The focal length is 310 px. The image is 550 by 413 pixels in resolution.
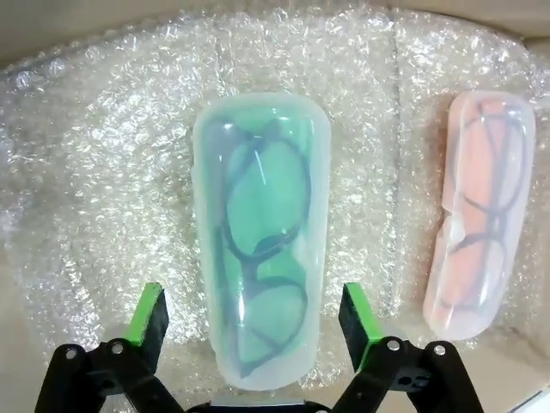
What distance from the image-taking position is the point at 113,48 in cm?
12.2

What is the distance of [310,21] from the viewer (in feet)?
0.419

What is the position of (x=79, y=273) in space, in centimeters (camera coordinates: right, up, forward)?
(-11.7, -3.6, 15.8)

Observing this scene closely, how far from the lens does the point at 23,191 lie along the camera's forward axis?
0.139 metres

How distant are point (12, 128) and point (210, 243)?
13.6 centimetres

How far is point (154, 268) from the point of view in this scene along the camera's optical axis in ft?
0.541

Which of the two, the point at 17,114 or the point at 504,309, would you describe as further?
the point at 504,309

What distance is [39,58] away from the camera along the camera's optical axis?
11.8 cm

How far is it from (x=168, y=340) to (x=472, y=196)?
0.207 metres

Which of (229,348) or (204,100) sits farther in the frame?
(229,348)

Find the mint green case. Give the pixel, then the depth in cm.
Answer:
[257, 231], 14.0 cm

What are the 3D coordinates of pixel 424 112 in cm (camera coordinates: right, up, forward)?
(8.2, 5.5, 15.2)

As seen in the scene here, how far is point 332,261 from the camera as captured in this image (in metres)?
0.176

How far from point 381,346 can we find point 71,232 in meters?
0.166

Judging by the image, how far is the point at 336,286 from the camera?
0.182 metres

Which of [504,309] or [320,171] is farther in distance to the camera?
[504,309]

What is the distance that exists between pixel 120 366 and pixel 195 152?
9.4cm

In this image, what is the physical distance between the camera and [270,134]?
128 millimetres

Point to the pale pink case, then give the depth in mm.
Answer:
(480, 216), 158 mm
